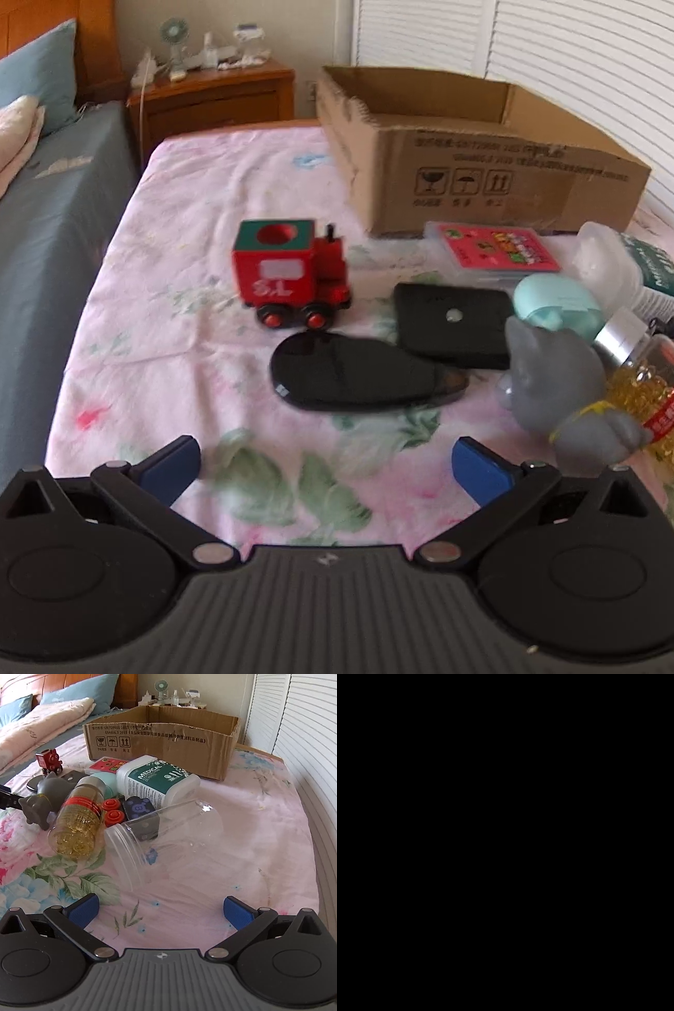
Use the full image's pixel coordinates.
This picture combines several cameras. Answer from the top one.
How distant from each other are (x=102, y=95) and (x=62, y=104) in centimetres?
18.8

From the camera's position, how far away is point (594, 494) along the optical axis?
0.232 feet

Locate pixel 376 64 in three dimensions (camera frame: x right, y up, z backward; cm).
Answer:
(14.5, 94.2, -108.8)

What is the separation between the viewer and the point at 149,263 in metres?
0.222

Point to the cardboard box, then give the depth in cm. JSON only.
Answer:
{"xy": [486, 171], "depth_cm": 21.3}

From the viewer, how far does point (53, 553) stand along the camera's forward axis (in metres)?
0.046

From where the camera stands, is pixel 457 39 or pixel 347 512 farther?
pixel 457 39

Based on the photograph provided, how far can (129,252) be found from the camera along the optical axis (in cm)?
23.0

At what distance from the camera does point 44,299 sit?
0.342 m

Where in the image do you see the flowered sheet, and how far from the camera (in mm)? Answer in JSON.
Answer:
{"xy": [205, 331], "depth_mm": 188}

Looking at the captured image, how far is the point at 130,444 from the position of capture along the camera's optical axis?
0.479ft

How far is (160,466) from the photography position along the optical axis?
0.345 feet

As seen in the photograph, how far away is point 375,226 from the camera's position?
234 mm

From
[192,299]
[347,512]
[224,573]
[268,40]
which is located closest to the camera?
[224,573]

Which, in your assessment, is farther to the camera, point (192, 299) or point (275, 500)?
point (192, 299)

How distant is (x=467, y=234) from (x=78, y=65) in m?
1.245

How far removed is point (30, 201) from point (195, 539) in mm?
697

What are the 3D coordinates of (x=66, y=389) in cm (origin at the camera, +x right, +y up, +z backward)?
(-14.0, -2.6, -16.2)

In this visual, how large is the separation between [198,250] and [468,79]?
38.3cm
